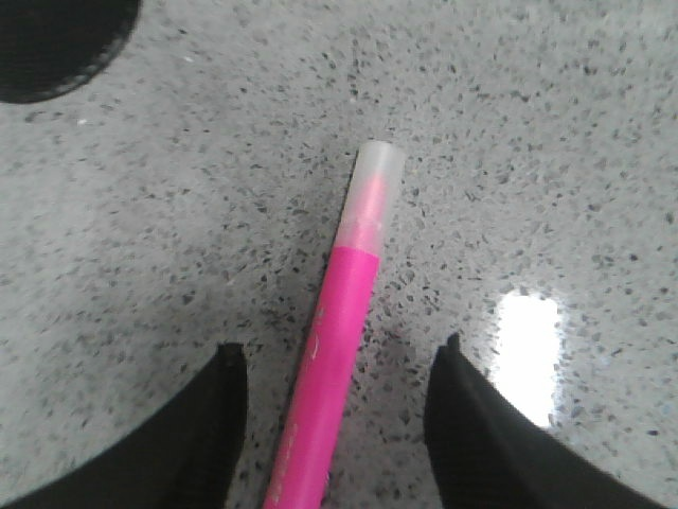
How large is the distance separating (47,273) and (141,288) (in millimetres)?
34

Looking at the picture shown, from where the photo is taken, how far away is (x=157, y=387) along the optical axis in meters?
0.17

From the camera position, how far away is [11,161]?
0.19 m

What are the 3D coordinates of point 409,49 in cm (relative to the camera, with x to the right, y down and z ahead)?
(2.4, -6.3, 18.0)

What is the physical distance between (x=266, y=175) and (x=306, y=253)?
0.03 m

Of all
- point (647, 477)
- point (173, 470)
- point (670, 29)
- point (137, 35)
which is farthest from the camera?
point (137, 35)

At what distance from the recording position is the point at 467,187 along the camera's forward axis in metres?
0.17

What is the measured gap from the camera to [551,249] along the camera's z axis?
16.1 centimetres

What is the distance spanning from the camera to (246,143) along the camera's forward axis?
179 millimetres

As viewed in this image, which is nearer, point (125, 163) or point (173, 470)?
point (173, 470)

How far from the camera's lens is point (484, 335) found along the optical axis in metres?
0.16

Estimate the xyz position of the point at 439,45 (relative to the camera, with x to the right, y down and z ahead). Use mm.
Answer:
(34, -64, 179)

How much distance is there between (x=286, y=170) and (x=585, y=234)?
9.7 centimetres

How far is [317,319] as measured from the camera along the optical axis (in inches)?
6.10

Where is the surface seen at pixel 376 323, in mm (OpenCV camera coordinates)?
(12, 28, 163)

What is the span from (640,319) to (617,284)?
12mm

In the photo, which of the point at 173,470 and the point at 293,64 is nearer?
the point at 173,470

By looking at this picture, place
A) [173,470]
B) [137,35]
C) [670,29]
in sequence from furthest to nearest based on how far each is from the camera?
[137,35] > [670,29] > [173,470]

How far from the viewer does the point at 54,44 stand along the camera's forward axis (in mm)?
179

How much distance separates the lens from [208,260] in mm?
172

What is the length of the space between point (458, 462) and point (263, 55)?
0.15 m

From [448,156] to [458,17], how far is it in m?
0.05
